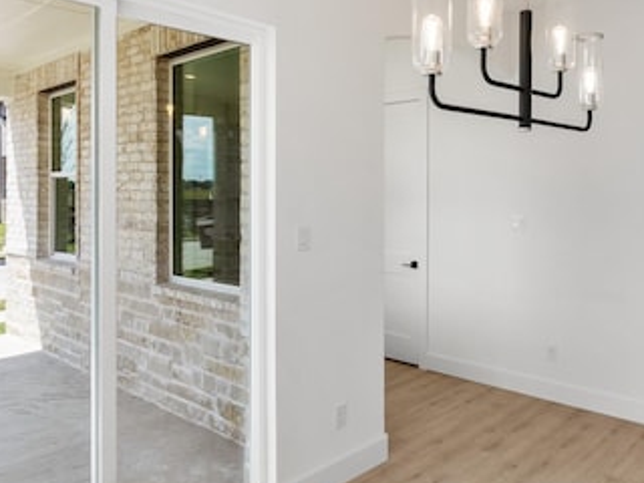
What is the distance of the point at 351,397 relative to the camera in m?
3.15

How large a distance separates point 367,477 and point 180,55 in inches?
89.2

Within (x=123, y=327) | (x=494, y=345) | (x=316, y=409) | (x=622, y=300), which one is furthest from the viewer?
(x=494, y=345)

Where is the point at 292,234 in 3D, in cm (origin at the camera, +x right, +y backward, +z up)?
(-12, -286, 3)

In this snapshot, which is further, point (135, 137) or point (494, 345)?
point (494, 345)

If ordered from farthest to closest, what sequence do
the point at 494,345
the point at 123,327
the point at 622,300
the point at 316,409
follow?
the point at 494,345
the point at 622,300
the point at 316,409
the point at 123,327

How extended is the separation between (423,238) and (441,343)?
2.94 feet

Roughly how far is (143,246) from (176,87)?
0.70 m

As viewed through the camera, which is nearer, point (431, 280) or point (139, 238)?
point (139, 238)

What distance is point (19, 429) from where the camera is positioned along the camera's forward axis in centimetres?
237

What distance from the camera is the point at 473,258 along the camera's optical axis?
4522 mm

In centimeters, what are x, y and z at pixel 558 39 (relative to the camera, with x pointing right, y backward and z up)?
(81, -189, 70)

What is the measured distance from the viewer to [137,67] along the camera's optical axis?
2567 millimetres

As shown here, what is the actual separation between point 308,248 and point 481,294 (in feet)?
6.78

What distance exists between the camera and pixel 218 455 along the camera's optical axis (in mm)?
2895

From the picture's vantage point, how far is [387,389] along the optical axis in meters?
4.50

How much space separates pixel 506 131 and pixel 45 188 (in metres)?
3.03

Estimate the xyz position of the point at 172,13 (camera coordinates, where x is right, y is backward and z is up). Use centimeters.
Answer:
(-59, -257, 94)

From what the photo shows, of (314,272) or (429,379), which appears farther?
(429,379)

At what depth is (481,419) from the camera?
3.78 metres

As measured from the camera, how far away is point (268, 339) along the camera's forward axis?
112 inches

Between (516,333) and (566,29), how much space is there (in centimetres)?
283

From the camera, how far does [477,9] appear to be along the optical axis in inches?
67.6
